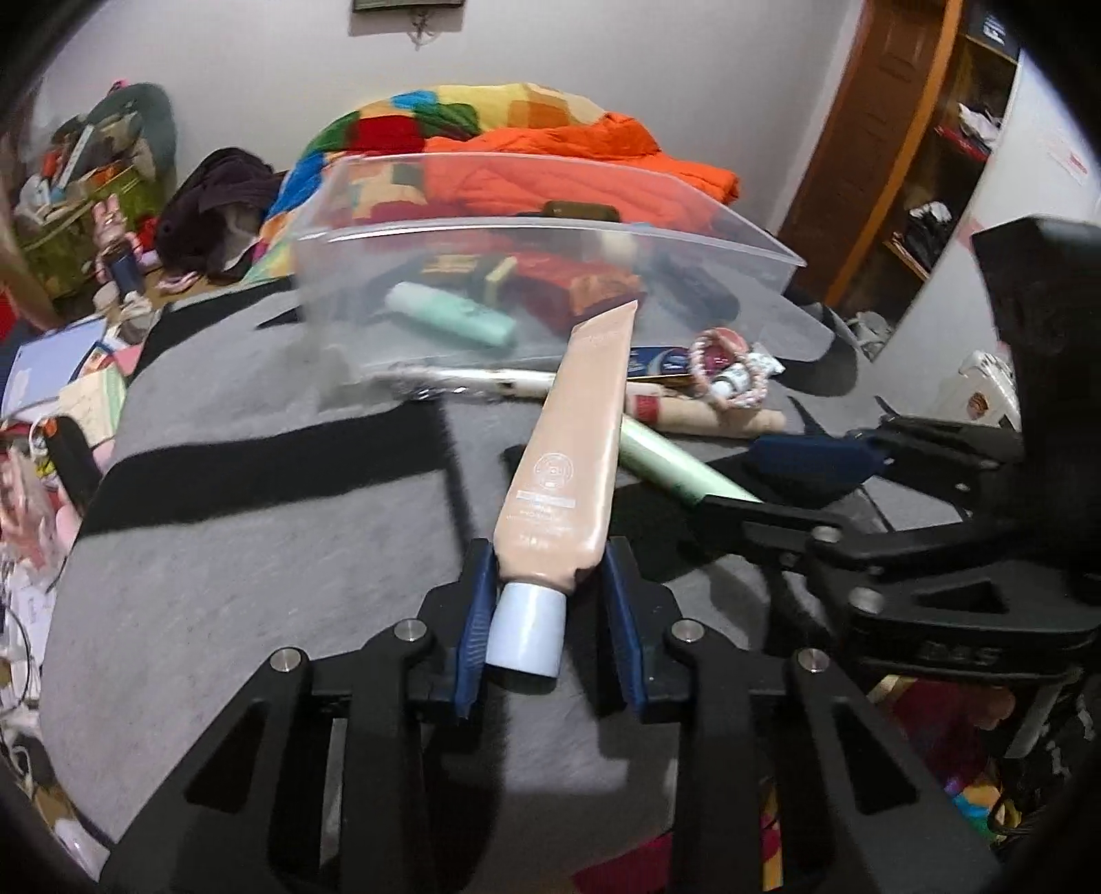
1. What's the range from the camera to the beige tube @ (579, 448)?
13.7cm
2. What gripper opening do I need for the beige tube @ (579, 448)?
3.1cm
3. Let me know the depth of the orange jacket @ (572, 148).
54.5cm
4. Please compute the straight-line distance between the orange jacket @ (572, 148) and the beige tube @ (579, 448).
61.8cm
